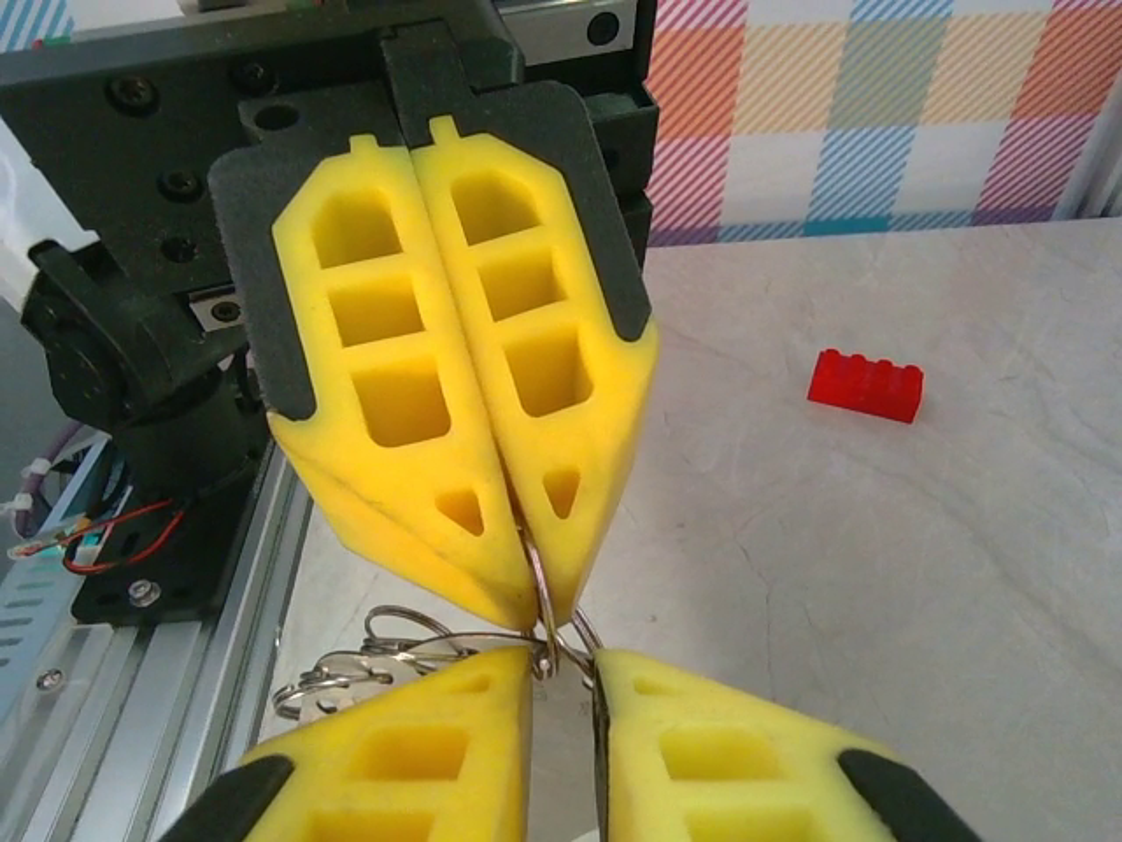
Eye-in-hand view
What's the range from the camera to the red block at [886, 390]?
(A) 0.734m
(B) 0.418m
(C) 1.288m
B
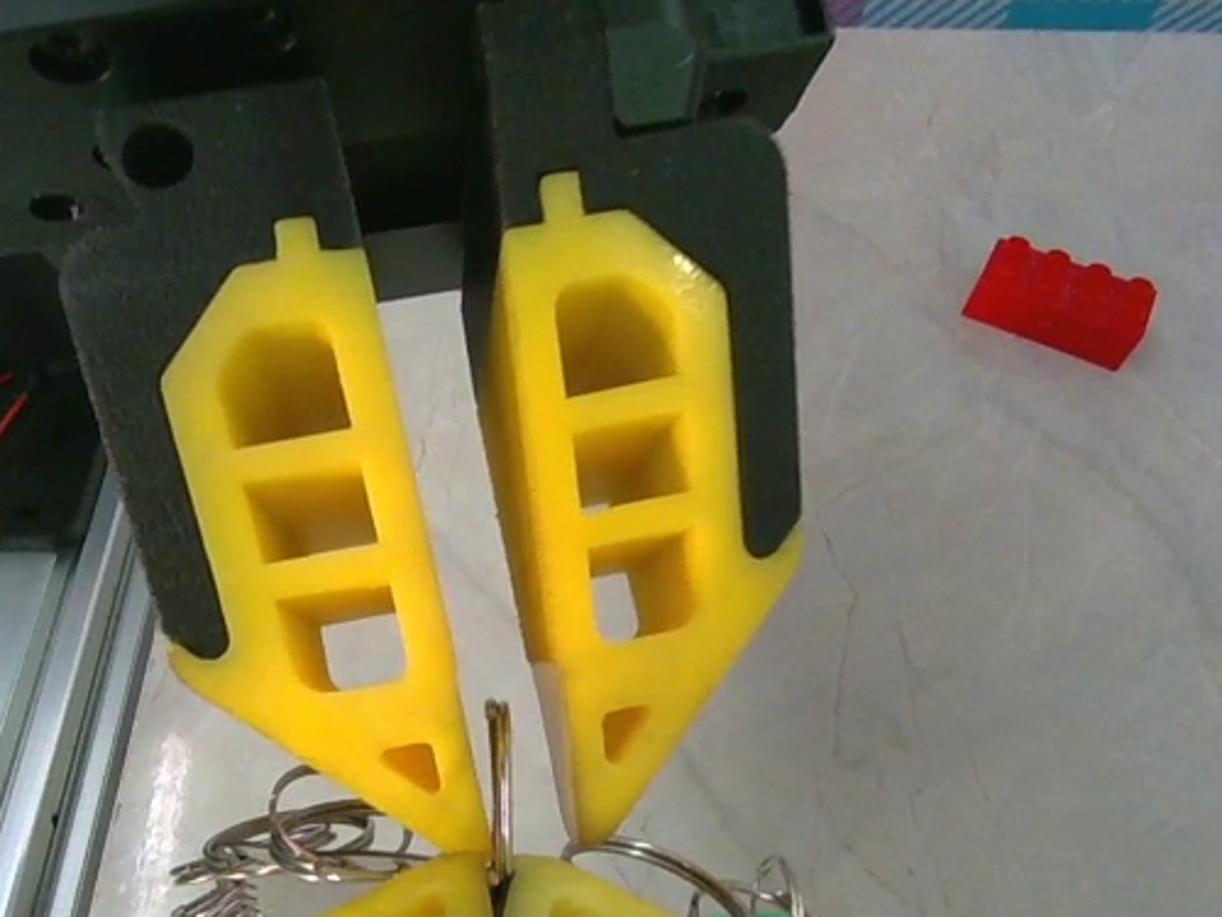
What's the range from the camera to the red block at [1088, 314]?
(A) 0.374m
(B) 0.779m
A
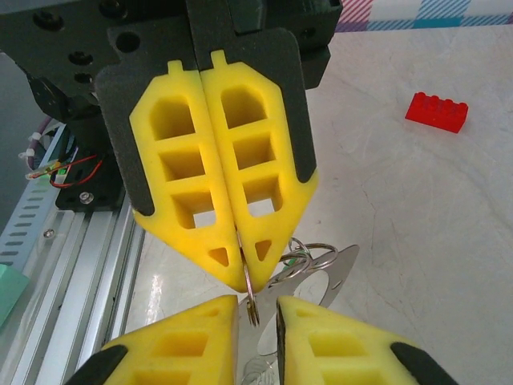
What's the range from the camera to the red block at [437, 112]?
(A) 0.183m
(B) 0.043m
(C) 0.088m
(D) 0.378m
D
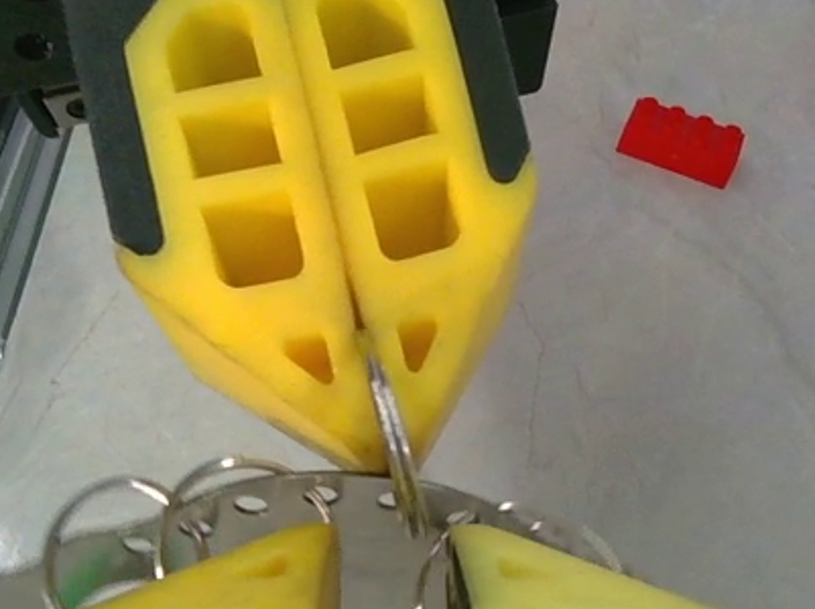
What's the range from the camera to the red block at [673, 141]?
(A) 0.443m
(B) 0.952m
A
